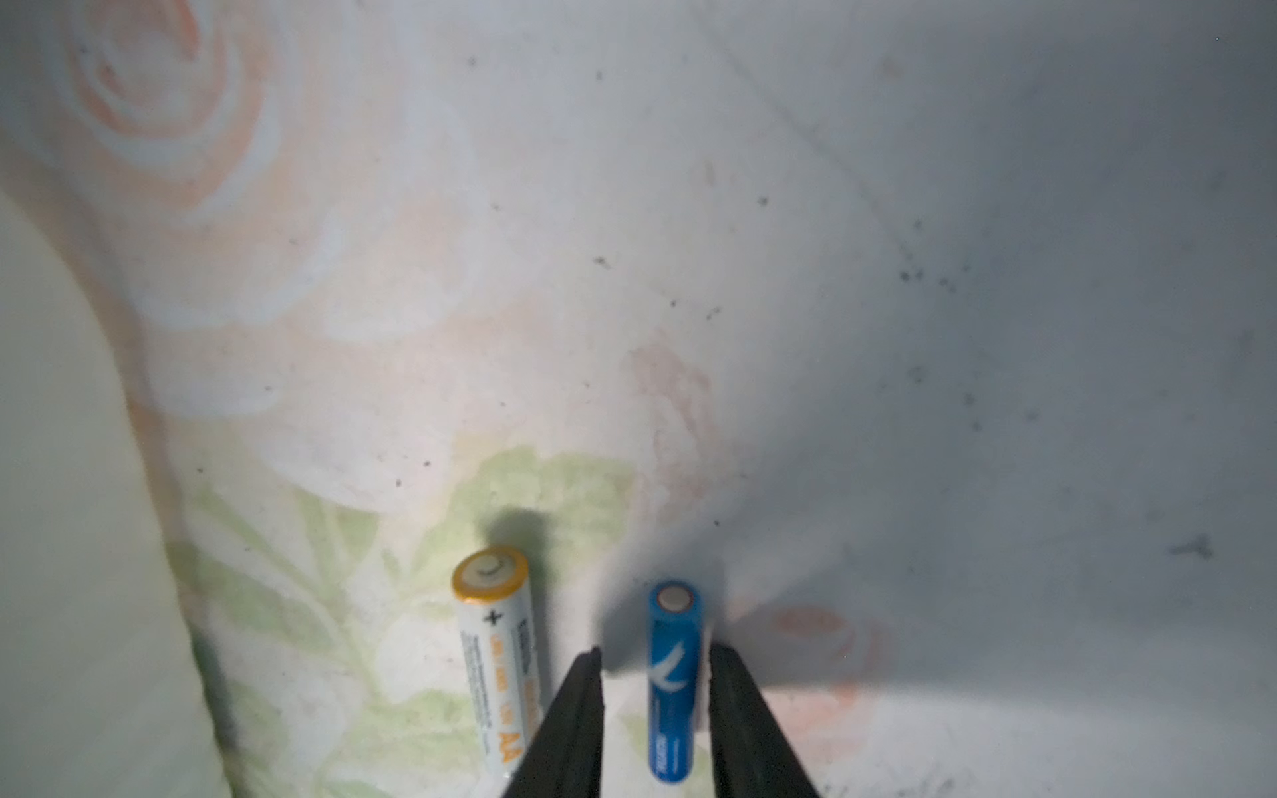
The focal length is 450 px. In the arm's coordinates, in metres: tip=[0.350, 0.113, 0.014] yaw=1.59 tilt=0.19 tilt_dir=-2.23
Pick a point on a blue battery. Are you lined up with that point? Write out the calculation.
Blue battery: at (670, 690)
Going straight down, the gripper lands at: (644, 665)
Offset right in the image ~ 0.006 m
Offset up in the image ~ 0.003 m
Image right, in the arm's axes = (cos(yaw), sin(yaw)) = (cos(1.59), sin(1.59)) = (-0.019, 1.000)
Image up, in the arm's axes = (-sin(yaw), cos(yaw)) = (-1.000, -0.019)
Move = offset right * image right + offset up * image up = 0.006 * (-0.019, 1.000) + 0.003 * (-1.000, -0.019) = (-0.003, 0.006) m
Target = tip + move = (0.350, 0.113) + (-0.003, 0.006) = (0.347, 0.119) m
Distance to move = sqrt((-0.003)**2 + 0.006**2) = 0.007 m
Lined up (within 0.02 m)? 0.007 < 0.02, so yes
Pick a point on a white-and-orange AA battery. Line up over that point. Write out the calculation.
White-and-orange AA battery: at (499, 656)
Going straight down, the gripper lands at: (644, 665)
Offset right in the image ~ -0.028 m
Offset up in the image ~ 0.008 m
Image right, in the arm's axes = (cos(yaw), sin(yaw)) = (cos(1.59), sin(1.59)) = (-0.019, 1.000)
Image up, in the arm's axes = (-sin(yaw), cos(yaw)) = (-1.000, -0.019)
Move = offset right * image right + offset up * image up = -0.028 * (-0.019, 1.000) + 0.008 * (-1.000, -0.019) = (-0.007, -0.028) m
Target = tip + move = (0.350, 0.113) + (-0.007, -0.028) = (0.343, 0.085) m
Distance to move = sqrt((-0.007)**2 + (-0.028)**2) = 0.029 m
Lined up already (within 0.02 m)? 0.029 >= 0.02, so no
